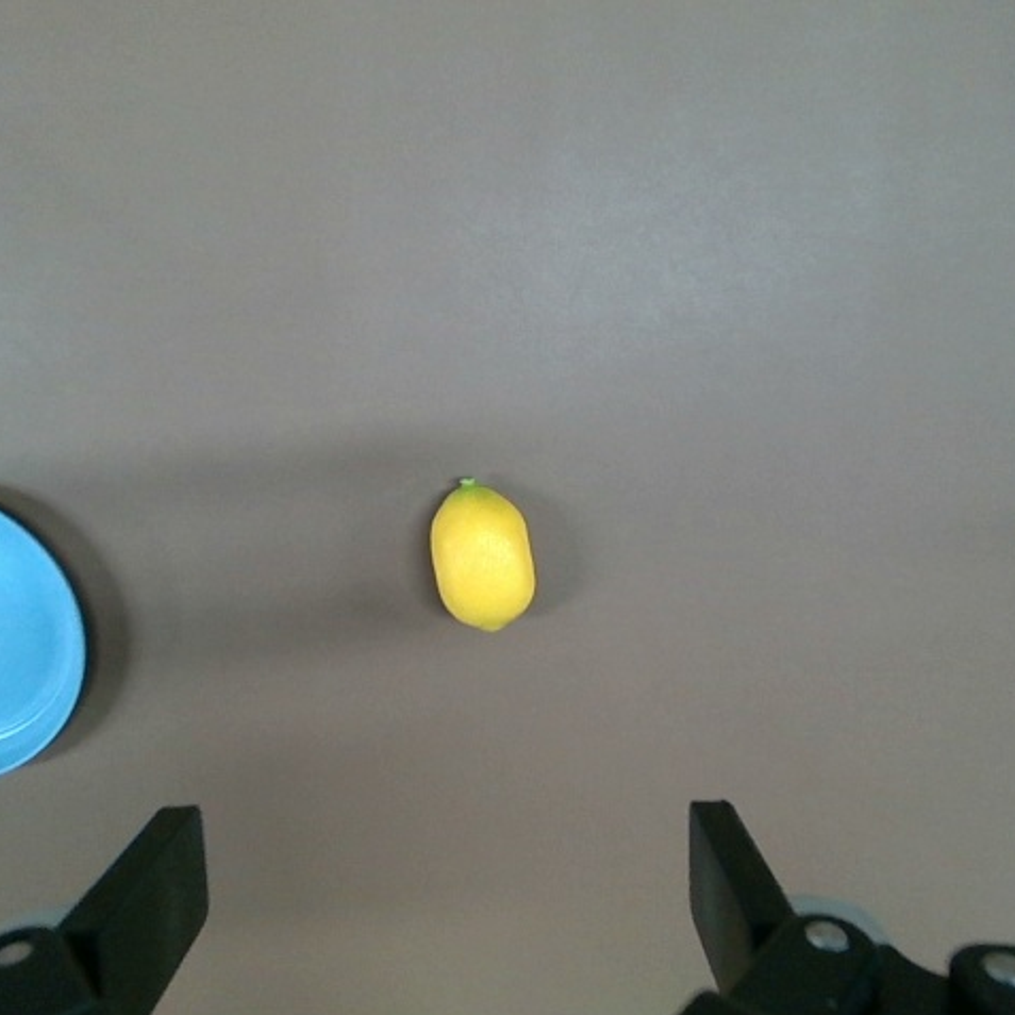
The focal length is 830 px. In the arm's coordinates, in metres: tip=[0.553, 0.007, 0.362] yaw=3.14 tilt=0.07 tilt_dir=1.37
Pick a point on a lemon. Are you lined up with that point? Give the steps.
Lemon: pixel (484, 556)
Where the gripper would land: (486, 513)
Offset right in the picture ≈ -0.002 m
Offset up in the picture ≈ -0.022 m
Picture right, in the arm's axes = (cos(yaw), sin(yaw)) = (cos(3.14), sin(3.14)) = (-1.000, 0.002)
Picture up, in the arm's axes = (-sin(yaw), cos(yaw)) = (-0.002, -1.000)
Move = offset right × picture right + offset up × picture up = -0.002 × (-1.000, 0.002) + (-0.022) × (-0.002, -1.000) = (0.002, 0.022) m
New position = tip + move = (0.553, 0.007) + (0.002, 0.022) = (0.555, 0.029) m
Length of the move = √(0.002² + 0.022²) = 0.022 m
Lined up (within 0.02 m)? 0.022 ≥ 0.02, so no
